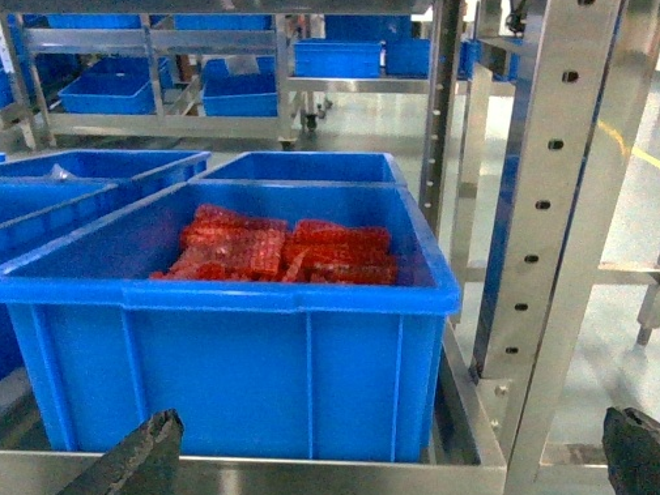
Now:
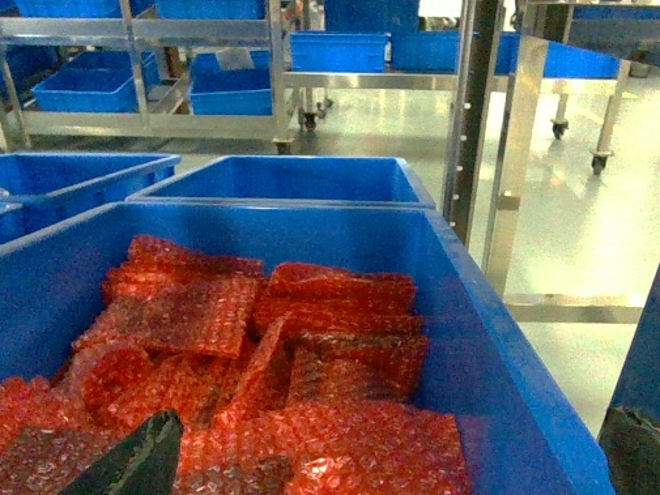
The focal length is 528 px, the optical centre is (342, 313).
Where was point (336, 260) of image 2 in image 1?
[337, 220]
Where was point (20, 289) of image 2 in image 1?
[143, 230]
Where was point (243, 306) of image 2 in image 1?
[277, 246]
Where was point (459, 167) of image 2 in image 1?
[431, 160]
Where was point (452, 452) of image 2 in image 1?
hidden
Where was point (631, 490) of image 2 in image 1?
on the gripper
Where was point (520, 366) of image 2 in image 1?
[428, 247]
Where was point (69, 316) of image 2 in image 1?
[164, 253]
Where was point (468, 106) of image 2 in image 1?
[437, 112]
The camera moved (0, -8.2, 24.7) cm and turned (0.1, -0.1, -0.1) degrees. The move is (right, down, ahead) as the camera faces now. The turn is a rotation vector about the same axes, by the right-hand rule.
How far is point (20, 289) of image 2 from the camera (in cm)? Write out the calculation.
Same point in image 1: (143, 230)
Lens distortion: small
Corrected for the turn = (143, 230) rotated by (-0.1, 0.1, 0.1) degrees = (144, 231)
Shift in x = 144 − 20 = 124 px
Pixels from centre = 144 − 342 = -198 px
Depth = (focal length × move right − pixels from centre × move ahead) ÷ shift = (528 × 0 − (-198) × 24.7) ÷ 124 = (0 − (-4890.6)) ÷ 124 = 4890.6 ÷ 124 = 39.4 cm
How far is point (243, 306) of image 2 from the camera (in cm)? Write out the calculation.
Same point in image 1: (277, 246)
Lens distortion: small
Corrected for the turn = (277, 246) rotated by (-0.1, 0.1, 0.1) degrees = (278, 247)
Shift in y = 247 − 306 = -59 px
Pixels from centre = 247 − 313 = -66 px
Depth = (focal length × move down − pixels from centre × move ahead) ÷ shift = (528 × (-8.2) − (-66) × 24.7) ÷ (-59) = (-4329.6 − (-1630.2)) ÷ (-59) = -2699.4 ÷ (-59) = 45.8 cm
